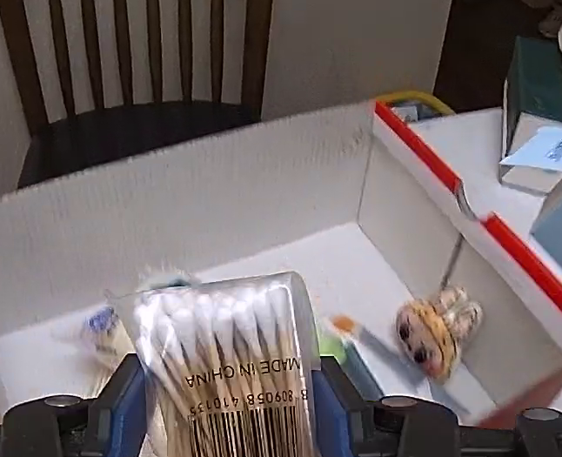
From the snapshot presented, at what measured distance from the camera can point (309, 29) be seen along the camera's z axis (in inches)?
49.11

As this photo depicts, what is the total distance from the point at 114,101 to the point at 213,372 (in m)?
1.071

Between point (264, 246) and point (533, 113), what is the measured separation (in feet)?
0.778

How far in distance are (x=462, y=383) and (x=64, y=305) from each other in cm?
25.4

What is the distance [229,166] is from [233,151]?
1.1cm

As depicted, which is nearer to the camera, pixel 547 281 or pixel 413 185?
pixel 547 281

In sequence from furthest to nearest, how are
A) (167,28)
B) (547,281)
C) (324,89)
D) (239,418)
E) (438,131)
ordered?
(324,89), (167,28), (438,131), (547,281), (239,418)

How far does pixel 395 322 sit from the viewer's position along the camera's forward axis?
404 millimetres

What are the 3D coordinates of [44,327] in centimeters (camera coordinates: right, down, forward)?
(-15.0, 6.4, 39.4)

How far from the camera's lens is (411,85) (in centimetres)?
146.6

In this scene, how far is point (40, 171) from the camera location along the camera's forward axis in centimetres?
100.5

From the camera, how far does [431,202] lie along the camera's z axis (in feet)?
1.271

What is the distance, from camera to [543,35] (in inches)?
93.47

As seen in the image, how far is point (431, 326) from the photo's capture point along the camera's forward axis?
0.373 metres

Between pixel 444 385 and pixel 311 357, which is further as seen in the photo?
pixel 444 385

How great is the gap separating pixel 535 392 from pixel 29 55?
96.1 cm

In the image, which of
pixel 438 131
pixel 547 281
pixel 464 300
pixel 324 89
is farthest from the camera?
pixel 324 89

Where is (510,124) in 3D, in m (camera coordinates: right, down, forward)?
(0.196, -0.086, 0.526)

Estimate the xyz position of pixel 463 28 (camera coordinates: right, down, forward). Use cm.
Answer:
(71.6, -76.7, 237.7)

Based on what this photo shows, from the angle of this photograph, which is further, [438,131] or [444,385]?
[438,131]

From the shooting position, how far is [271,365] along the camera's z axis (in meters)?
0.142

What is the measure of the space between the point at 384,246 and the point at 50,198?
231mm

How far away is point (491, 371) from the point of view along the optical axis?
14.71 inches
